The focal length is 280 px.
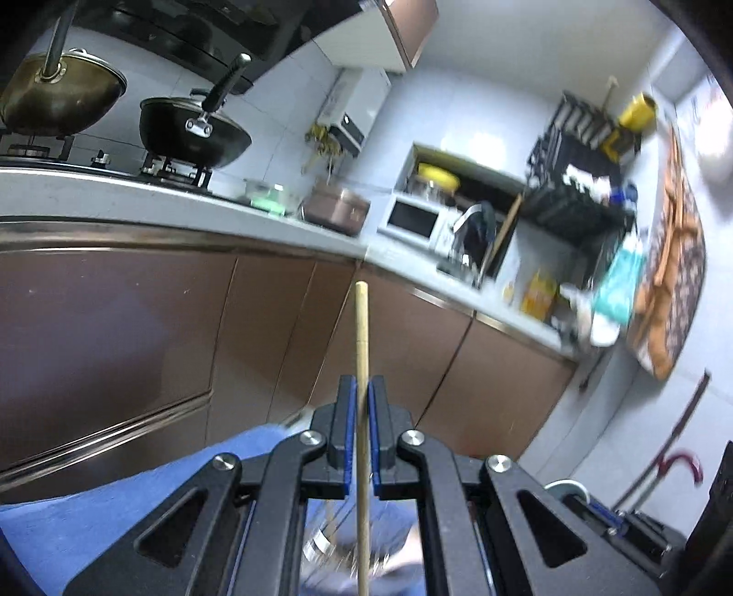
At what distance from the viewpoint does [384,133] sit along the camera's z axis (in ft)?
4.785

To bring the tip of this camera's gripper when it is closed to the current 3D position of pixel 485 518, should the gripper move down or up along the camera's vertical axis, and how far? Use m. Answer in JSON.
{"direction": "down", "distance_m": 0.022}

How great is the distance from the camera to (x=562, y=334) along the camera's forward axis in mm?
774

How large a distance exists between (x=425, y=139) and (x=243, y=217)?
55.14 inches

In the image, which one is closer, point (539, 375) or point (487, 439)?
point (539, 375)

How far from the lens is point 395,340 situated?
1000 mm

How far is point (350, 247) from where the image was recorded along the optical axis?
2.832 feet

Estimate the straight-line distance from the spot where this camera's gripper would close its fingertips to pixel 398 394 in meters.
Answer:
0.939

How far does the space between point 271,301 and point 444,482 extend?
2.001 feet

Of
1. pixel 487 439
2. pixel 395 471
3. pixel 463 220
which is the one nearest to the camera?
pixel 395 471

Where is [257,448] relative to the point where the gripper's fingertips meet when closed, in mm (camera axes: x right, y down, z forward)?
(-172, 193, 265)

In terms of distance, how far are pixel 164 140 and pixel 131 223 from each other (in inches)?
12.51

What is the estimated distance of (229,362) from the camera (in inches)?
21.93

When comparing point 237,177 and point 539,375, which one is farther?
point 237,177

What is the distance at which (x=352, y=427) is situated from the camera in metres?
0.089

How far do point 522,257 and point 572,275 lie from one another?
312mm

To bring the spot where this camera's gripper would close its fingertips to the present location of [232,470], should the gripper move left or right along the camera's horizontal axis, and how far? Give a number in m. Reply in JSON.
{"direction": "left", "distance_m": 0.035}

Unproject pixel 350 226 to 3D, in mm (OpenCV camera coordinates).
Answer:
(-62, -396, 1317)

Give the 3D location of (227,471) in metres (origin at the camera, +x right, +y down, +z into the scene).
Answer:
(-0.037, 0.044, 0.060)

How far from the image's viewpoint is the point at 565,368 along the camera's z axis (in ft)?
2.598

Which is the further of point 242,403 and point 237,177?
point 237,177

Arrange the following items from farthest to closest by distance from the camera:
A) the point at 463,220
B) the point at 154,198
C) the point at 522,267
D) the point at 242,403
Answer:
the point at 522,267
the point at 463,220
the point at 242,403
the point at 154,198

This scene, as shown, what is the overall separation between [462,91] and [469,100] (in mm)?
82

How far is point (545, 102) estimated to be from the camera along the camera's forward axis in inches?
43.61

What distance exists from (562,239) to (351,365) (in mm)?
1257

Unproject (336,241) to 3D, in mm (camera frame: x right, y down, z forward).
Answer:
(-74, -182, 753)

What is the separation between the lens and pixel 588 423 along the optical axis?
614mm
